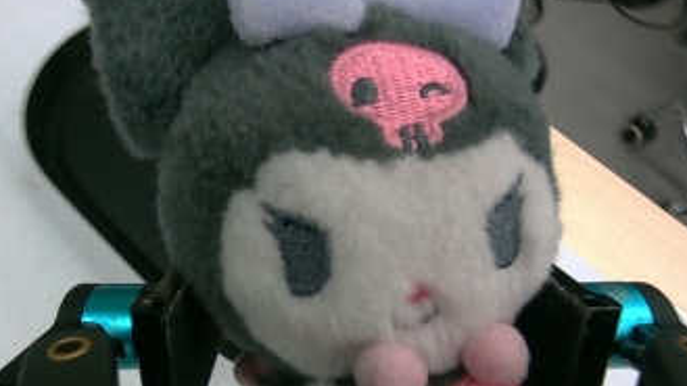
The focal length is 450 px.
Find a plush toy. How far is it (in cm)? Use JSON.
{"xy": [328, 109], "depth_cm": 4.8}
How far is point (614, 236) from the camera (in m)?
0.31
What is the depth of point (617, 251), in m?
0.30
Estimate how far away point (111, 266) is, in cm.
29.4
